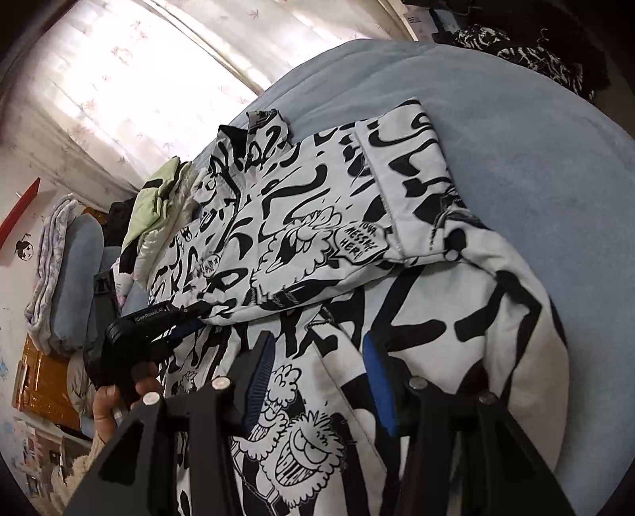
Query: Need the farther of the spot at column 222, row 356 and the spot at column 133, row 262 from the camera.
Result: The spot at column 133, row 262.
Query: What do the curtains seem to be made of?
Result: Thin, sheer fabric
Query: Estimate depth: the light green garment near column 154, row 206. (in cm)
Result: 46.0 centimetres.
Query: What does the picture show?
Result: A hand-held gripper is positioned over a black-and-white patterned garment lying on a blue-grey surface, with curtains and folded fabrics in the background.
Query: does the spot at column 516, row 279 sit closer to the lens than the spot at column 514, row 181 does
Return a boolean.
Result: True
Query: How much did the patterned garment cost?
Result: I can't tell its price from the photo.
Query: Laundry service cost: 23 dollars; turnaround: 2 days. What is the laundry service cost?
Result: 23 dollars
